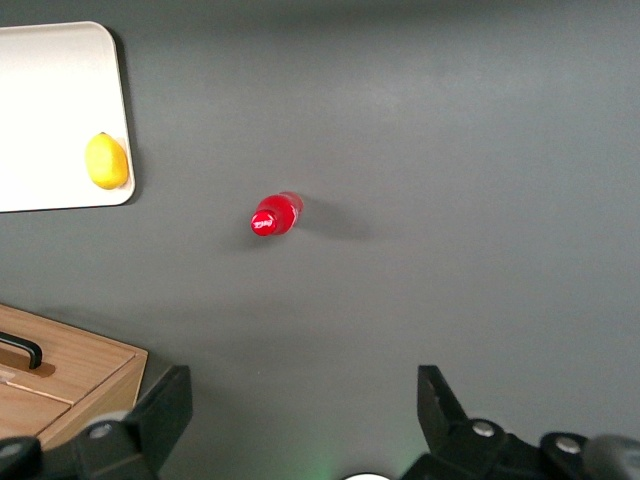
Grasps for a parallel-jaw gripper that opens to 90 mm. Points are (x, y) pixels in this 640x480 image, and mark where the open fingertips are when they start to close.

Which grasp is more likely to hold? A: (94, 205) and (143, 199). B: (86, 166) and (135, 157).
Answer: B

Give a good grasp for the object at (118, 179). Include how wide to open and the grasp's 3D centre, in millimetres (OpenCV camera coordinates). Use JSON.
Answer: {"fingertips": [[85, 174], [139, 162]], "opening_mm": 89, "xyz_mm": [-327, -111, 590]}

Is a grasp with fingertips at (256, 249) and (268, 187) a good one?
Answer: Yes

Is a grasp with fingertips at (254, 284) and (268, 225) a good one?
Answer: No

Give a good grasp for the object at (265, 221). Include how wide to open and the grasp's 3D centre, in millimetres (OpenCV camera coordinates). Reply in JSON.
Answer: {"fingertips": [[258, 199], [288, 236]], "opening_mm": 55, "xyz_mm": [-59, -26, 450]}

